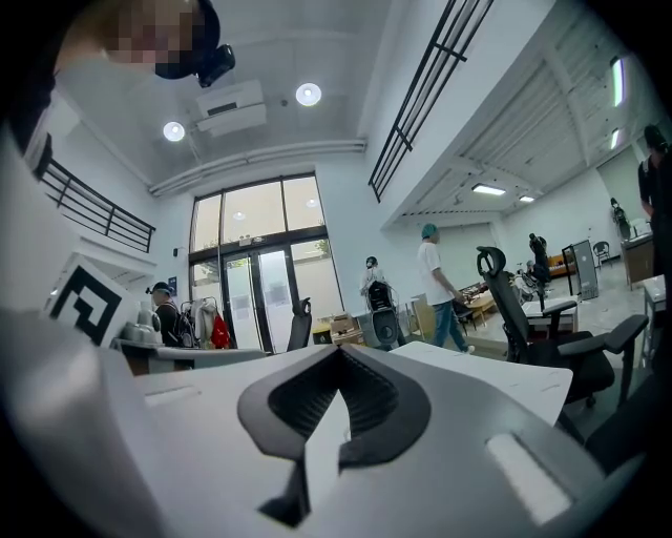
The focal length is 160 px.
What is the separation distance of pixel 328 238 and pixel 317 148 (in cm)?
234.3

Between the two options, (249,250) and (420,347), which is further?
(249,250)

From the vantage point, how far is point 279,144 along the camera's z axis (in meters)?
3.415

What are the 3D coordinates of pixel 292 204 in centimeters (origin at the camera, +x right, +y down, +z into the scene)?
(-112.5, -155.4, 368.1)

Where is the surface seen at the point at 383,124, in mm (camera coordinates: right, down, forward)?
(931, -2911, 2519)

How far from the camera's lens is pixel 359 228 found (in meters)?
3.432

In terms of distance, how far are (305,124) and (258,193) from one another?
2.172 metres

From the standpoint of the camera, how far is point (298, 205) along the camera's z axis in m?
3.688

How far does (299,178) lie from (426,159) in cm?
325.7

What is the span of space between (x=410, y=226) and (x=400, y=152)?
66.44 inches

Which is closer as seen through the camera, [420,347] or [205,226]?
[420,347]

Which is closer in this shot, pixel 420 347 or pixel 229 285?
pixel 420 347

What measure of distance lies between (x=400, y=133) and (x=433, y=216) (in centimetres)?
227.4

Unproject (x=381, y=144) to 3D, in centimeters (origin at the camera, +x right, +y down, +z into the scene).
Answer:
(92.9, -262.0, 282.6)

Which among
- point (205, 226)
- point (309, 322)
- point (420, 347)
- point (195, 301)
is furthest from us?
point (205, 226)

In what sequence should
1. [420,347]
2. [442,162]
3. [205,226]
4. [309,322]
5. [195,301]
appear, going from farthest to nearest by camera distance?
[205,226] > [195,301] > [442,162] > [309,322] > [420,347]

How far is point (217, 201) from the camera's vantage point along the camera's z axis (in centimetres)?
352.8

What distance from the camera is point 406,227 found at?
349.5 centimetres

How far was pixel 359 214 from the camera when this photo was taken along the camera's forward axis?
3499mm

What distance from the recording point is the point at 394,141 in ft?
7.678

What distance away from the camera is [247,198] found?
3.629 metres

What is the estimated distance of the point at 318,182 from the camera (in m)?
3.639

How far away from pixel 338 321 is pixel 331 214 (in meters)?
2.285
